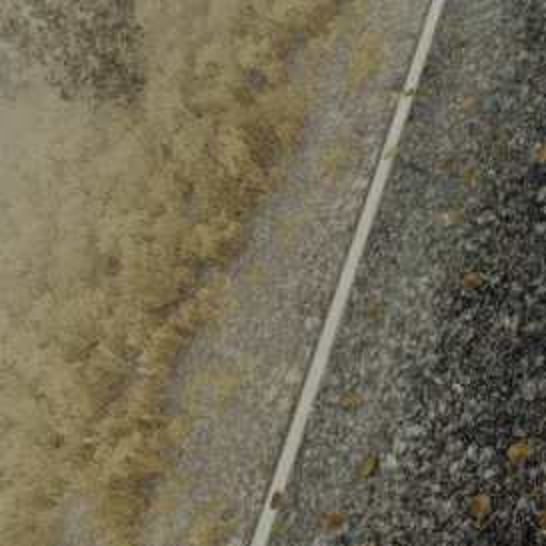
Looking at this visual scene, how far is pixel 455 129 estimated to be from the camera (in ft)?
17.5

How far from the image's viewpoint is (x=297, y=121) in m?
7.67

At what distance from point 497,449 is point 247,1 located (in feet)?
27.0

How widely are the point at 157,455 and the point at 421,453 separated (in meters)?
3.29

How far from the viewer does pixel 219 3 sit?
10.4 meters

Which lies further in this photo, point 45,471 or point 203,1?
point 203,1

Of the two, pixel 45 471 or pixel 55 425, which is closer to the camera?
pixel 45 471

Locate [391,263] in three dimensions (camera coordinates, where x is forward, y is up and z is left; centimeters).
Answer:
(510, 5, -97)

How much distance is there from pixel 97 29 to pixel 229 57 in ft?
9.95

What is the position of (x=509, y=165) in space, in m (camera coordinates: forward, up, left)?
(4.67, 0.76, -1.75)

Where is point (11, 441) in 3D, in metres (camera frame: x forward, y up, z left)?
(8.59, -2.27, 3.40)

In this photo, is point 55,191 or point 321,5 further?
point 55,191

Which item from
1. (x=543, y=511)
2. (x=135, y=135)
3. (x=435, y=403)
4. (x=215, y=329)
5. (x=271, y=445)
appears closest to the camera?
(x=543, y=511)

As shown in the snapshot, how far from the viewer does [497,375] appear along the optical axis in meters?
3.83

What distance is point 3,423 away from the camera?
9.42 m

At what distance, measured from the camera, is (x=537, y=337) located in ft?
12.3

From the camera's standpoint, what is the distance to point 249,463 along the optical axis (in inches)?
211

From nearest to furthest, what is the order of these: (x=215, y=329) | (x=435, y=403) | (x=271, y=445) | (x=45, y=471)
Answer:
(x=435, y=403) < (x=271, y=445) < (x=215, y=329) < (x=45, y=471)

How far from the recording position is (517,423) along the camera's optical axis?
11.7 feet

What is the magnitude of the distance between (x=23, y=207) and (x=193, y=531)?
9967mm

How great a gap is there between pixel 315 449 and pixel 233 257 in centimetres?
300

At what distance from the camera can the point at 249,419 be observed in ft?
18.6

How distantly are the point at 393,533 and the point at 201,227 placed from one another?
4.35 m
